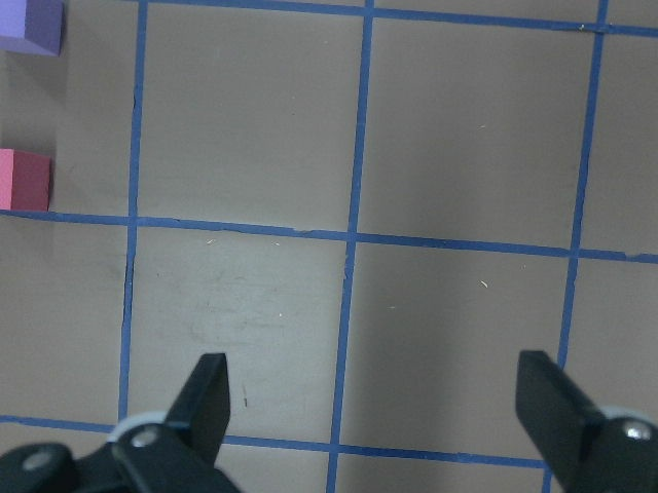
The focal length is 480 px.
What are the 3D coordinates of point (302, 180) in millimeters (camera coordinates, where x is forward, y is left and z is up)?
(515, 37, 69)

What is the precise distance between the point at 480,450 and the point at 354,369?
0.17m

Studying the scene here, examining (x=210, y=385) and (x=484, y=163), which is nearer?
(x=210, y=385)

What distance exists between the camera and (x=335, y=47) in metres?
0.51

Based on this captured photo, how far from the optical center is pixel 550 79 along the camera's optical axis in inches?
19.81

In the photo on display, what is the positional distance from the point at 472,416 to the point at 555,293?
0.534 feet

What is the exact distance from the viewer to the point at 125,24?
0.51 m

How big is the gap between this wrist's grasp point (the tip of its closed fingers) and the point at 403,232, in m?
0.37

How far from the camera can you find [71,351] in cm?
53.3

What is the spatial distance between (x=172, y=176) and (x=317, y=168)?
15.6cm

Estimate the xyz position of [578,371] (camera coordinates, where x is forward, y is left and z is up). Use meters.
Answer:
(0.524, -0.263, -0.138)

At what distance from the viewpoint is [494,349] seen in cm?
52.4

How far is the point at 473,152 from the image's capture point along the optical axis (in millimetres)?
510

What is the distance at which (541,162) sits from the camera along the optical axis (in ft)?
1.67

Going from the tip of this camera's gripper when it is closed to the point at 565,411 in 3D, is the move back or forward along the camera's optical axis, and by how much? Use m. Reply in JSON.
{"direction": "back", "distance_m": 0.047}

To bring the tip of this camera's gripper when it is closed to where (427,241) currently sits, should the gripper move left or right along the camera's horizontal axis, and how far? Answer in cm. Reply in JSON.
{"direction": "right", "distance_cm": 8.5}

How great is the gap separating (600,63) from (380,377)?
407 millimetres

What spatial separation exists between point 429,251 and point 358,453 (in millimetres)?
239

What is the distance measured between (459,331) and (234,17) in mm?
411

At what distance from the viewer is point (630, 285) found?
517 mm

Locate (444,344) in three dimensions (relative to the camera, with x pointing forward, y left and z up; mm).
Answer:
(525, -117, -109)

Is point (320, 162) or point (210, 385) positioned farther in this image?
point (320, 162)

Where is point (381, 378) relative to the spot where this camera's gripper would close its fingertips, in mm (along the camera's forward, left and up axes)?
(369, -38, -109)

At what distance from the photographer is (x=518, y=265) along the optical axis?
51.7cm

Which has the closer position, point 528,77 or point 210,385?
point 210,385
